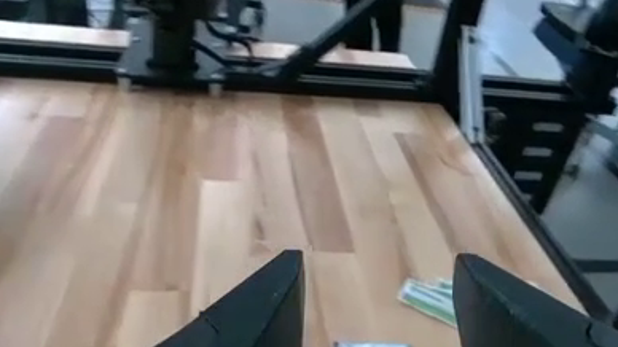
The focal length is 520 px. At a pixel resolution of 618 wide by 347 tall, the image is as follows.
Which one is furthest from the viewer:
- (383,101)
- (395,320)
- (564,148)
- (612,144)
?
(612,144)

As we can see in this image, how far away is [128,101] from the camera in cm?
62.0

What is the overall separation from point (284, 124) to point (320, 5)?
3245 millimetres

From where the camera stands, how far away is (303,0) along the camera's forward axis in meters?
3.711

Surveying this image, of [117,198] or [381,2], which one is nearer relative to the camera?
[117,198]

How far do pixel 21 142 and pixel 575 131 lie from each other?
0.721 metres

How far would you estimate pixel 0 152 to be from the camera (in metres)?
0.504

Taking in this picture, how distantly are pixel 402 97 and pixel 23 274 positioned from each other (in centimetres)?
49.9

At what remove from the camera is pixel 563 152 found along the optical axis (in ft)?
2.512

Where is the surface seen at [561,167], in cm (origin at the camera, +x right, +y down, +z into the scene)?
(39.4, -0.9, 78.0)

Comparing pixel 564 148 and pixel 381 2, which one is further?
pixel 564 148

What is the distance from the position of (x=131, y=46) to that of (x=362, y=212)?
1.313ft

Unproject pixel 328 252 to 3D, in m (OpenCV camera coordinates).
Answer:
(0.017, 0.067, 0.434)

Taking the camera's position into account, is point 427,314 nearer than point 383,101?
Yes

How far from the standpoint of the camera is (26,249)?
0.401 meters

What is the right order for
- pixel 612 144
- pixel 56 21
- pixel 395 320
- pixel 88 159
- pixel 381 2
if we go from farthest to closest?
pixel 612 144 > pixel 56 21 > pixel 381 2 > pixel 88 159 > pixel 395 320

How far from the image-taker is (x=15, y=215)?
1.420ft

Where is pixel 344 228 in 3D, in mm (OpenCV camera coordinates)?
(33, 50, 464)

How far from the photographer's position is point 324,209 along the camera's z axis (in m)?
0.484

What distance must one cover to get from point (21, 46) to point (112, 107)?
0.176m

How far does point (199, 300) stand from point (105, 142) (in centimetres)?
24.0

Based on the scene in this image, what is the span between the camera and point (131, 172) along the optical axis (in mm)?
500

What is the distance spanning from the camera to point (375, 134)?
61.8 centimetres
